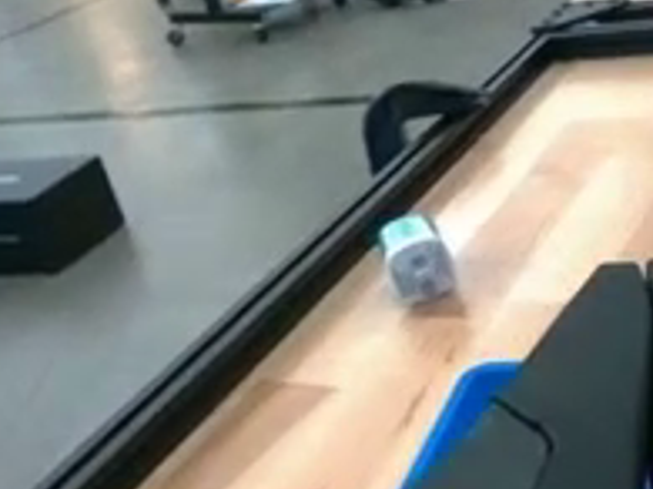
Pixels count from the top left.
Tell me by how much the point at [28, 453] is farther from the camera than the point at [430, 313]. A rough figure will do.
Approx. 1.7m.
What's the depth of the point at [289, 82] in this frame? A rough figure will do.
Approx. 3.7m.
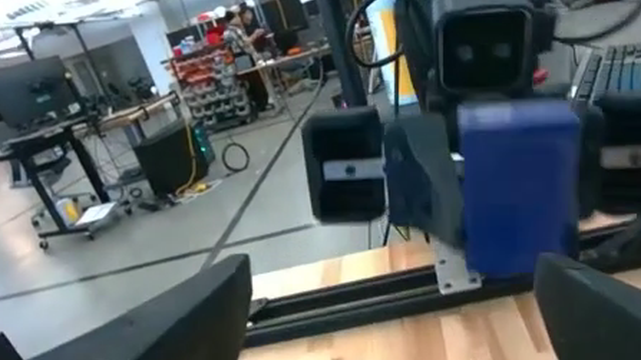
Tell me by how much the point at [264, 171] is farther from the camera than the point at [175, 324]. A rough figure will do.
Approx. 4.0m.
What's the depth of the point at [554, 281] in this frame? A rough figure will do.
Approx. 0.1m.
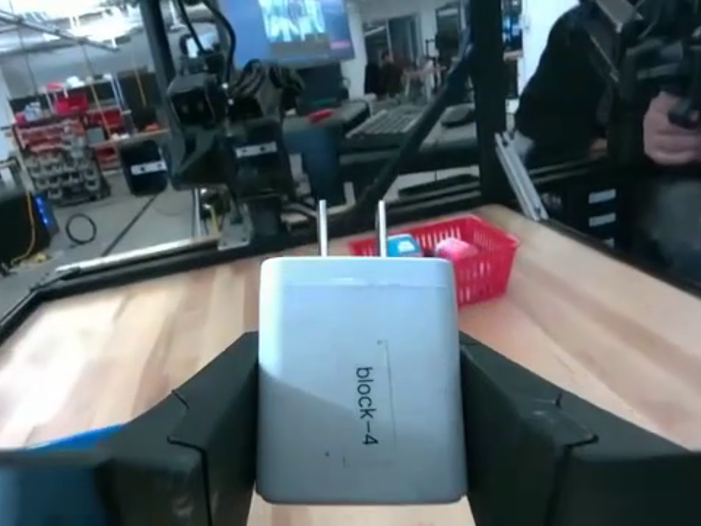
What's the depth of the point at [695, 81] in this frame? A rough figure will do.
Approx. 0.6m.
